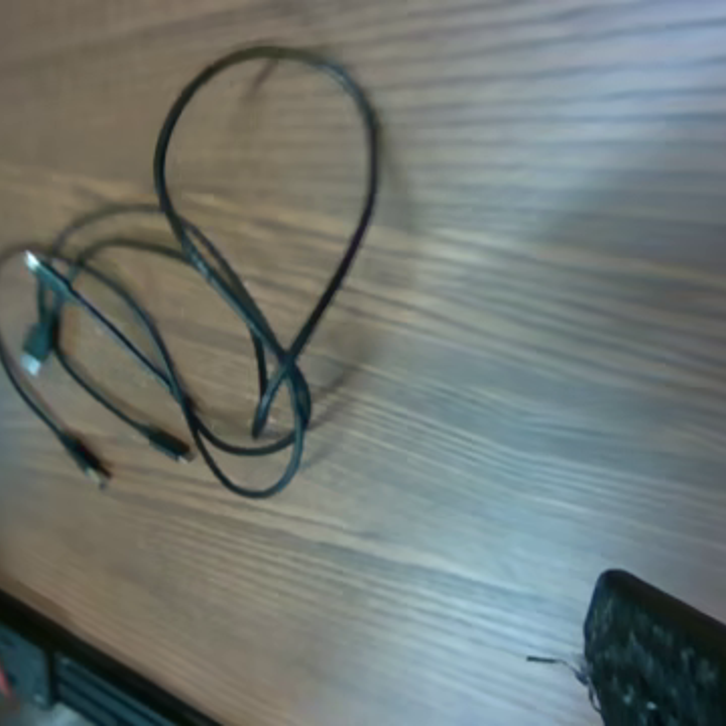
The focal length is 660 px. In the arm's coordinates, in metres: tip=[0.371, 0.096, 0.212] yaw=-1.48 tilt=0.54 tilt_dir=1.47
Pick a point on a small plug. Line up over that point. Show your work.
Small plug: pixel (164, 442)
Spot straight below the gripper: (539, 299)
Error right in the image ≈ -0.208 m
Error up in the image ≈ -0.118 m
Image right, in the arm's axes = (cos(yaw), sin(yaw)) = (cos(-1.48), sin(-1.48)) = (0.091, -0.996)
Image up, in the arm's axes = (-sin(yaw), cos(yaw)) = (0.996, 0.091)
Move = error right × image right + error up × image up = -0.208 × (0.091, -0.996) + (-0.118) × (0.996, 0.091) = (-0.136, 0.196) m
Target = tip + move = (0.371, 0.096) + (-0.136, 0.196) = (0.235, 0.292) m
Distance to move = √((-0.136)² + 0.196²) = 0.239 m
Lined up already (within 0.02 m)? 0.239 ≥ 0.02, so no
